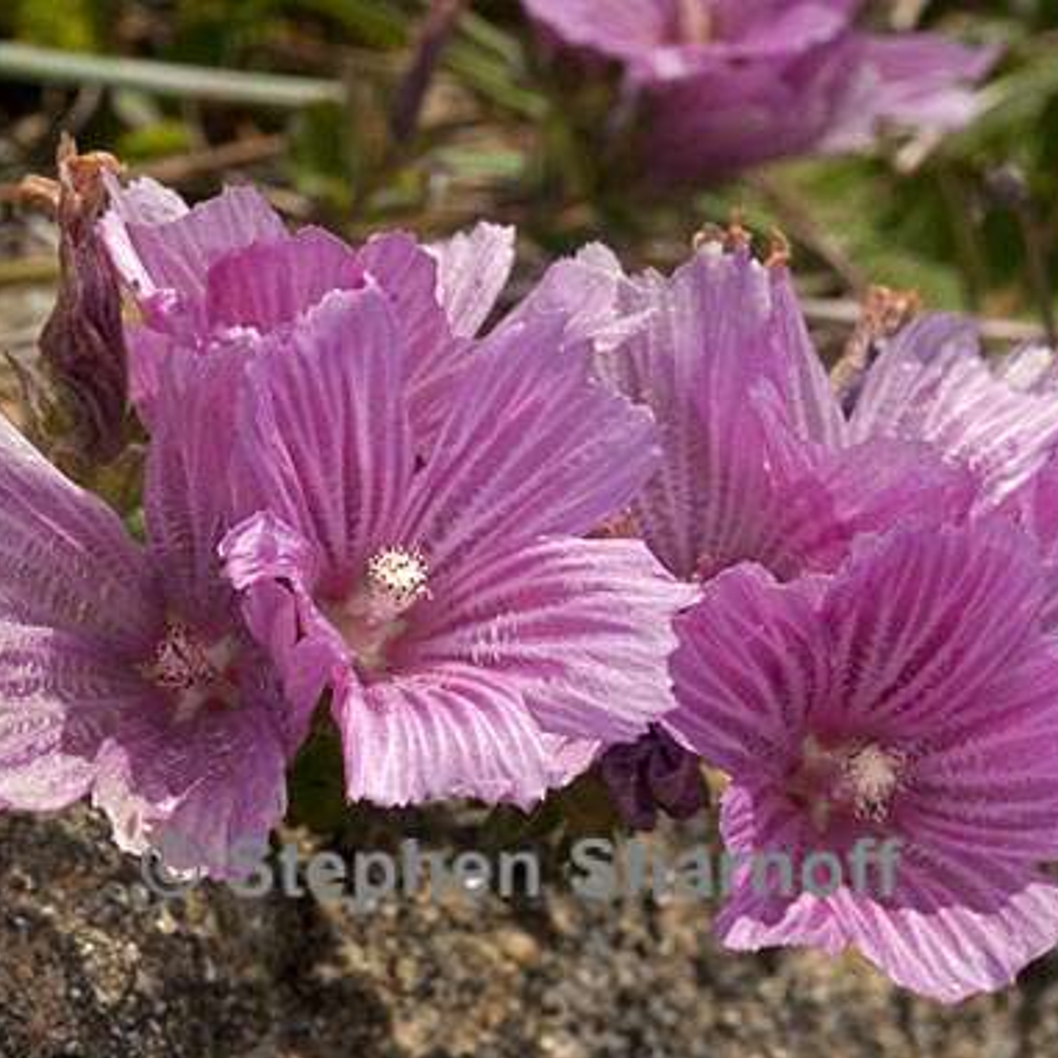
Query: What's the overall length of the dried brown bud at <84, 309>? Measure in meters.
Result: 0.023
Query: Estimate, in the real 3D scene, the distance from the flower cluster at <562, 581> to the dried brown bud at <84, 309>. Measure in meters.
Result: 0.039
